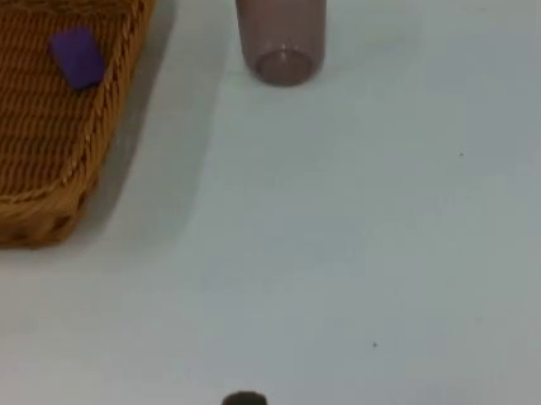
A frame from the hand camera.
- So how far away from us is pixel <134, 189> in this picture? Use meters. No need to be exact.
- The depth is 0.53 m.
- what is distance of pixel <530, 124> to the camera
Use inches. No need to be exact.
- About 22 in.
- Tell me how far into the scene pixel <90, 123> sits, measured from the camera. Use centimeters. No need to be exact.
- 50 cm from the camera.
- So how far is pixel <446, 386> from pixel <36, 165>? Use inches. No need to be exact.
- They're about 12 in apart.
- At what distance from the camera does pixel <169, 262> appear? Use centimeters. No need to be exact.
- Roughly 49 cm from the viewpoint.
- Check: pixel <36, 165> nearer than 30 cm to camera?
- No
